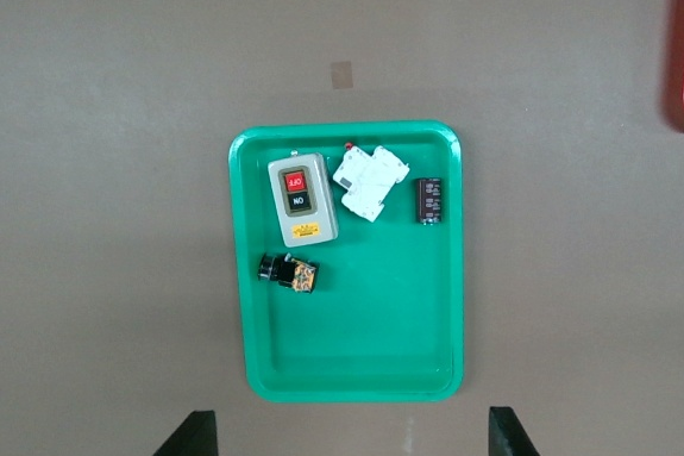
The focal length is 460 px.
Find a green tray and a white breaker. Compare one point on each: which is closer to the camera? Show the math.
Green tray: pixel (376, 332), depth ≈ 57.3 cm
White breaker: pixel (369, 177), depth ≈ 50.8 cm
Compare the depths: 50.8 < 57.3
Answer: white breaker
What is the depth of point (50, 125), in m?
0.551
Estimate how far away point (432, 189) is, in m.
0.517
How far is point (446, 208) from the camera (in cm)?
52.9
